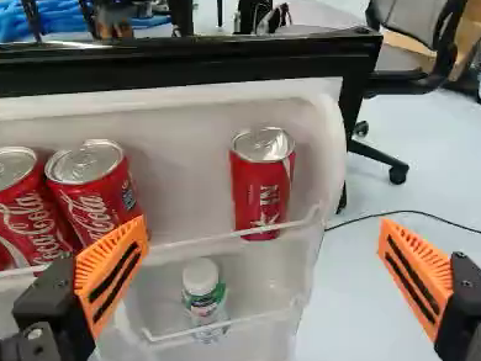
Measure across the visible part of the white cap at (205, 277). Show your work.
Actual size ≈ 4.0 cm
Edges: (183, 277), (218, 277)
Apparent size = 218 - 183 = 35 px
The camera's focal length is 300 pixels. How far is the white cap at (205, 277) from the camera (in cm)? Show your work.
Distance from the camera = focal length * actual size / apparent size = 300 * 4.0 / 35 = 34.3 cm
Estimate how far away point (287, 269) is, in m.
0.384
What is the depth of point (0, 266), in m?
0.244
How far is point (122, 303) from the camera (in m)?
0.306
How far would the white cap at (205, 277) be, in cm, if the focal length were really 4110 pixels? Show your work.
Distance from the camera = focal length * actual size / apparent size = 4110 * 4.0 / 35 = 469.7 cm
